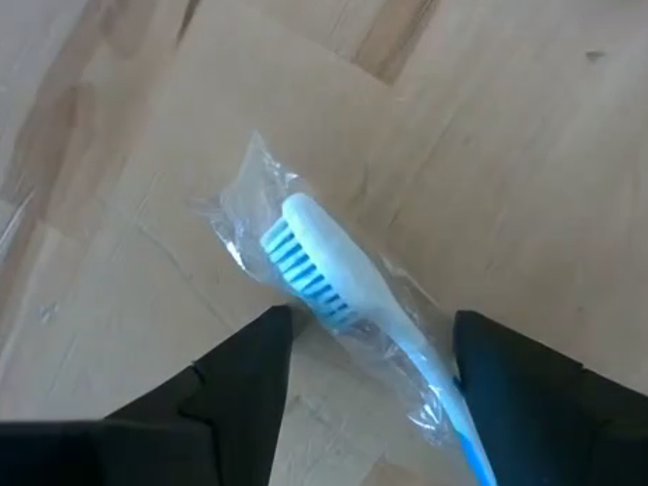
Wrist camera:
Operator: Report the depth value at the white-and-blue toothbrush at [335, 279].
A: 488 mm B: 162 mm C: 93 mm D: 281 mm
Robot: C
Operator: Camera-wise, point [557, 401] or point [512, 325], which is closer?
A: point [512, 325] B: point [557, 401]
Robot: B
Operator: Quick sanity check: point [35, 115] more than 55 mm out from the camera?
A: Yes B: No
Robot: A
Operator: how far away is point [245, 93] from the camera in this shot
A: 90 mm B: 42 mm C: 20 mm D: 193 mm
Robot: A
Operator: Give me the depth of point [337, 272].
A: 93 mm B: 19 mm C: 204 mm D: 42 mm
Robot: A
Operator: Distance of point [9, 158] from the lens?
A: 95 mm B: 26 mm C: 49 mm D: 13 mm
Robot: A
